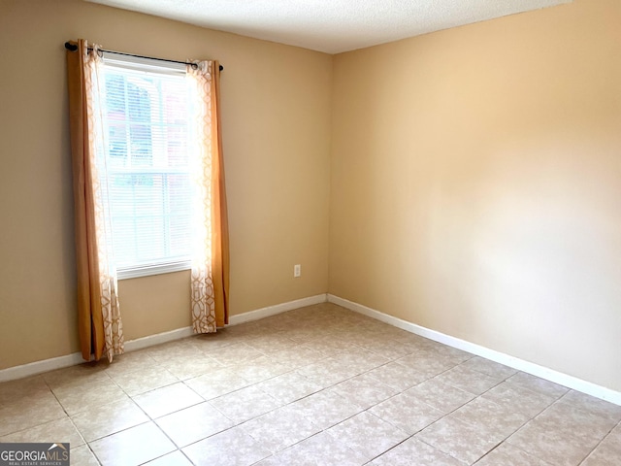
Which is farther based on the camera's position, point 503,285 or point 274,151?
point 274,151

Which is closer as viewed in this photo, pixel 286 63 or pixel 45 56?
pixel 45 56

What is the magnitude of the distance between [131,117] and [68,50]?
1.78 ft

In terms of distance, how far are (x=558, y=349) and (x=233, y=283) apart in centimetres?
251

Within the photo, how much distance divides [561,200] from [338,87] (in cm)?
228

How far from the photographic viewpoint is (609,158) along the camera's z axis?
2613mm

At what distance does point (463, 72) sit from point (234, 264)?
2.38 metres

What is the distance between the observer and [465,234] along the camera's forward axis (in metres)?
3.38

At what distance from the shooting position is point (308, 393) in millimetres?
2746

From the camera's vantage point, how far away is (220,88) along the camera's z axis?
355 cm

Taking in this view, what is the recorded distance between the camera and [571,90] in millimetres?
2725

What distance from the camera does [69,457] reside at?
6.89 feet

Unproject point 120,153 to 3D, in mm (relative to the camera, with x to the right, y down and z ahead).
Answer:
(-1339, -558, 3125)

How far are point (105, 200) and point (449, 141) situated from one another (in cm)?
255

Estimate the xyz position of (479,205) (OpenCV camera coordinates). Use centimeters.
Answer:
(125, -20, 326)

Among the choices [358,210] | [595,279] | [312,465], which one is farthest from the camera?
[358,210]

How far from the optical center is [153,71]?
3182 mm

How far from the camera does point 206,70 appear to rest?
335cm

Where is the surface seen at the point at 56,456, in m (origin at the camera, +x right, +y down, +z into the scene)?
(-1.22, 1.07, 2.13)

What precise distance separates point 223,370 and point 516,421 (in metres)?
1.84

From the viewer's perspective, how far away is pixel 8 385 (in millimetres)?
2760

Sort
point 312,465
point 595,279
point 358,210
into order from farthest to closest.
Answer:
point 358,210
point 595,279
point 312,465

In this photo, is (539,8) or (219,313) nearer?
(539,8)
